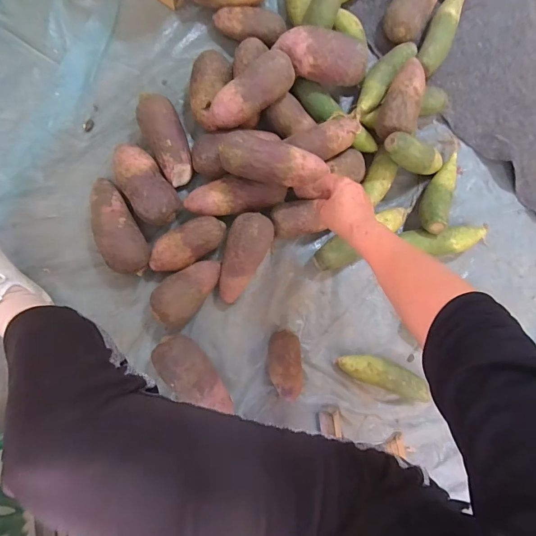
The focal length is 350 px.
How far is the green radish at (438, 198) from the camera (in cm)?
69.0
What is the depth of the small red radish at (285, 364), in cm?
64.1
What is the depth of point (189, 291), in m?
0.57
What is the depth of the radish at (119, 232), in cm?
60.5
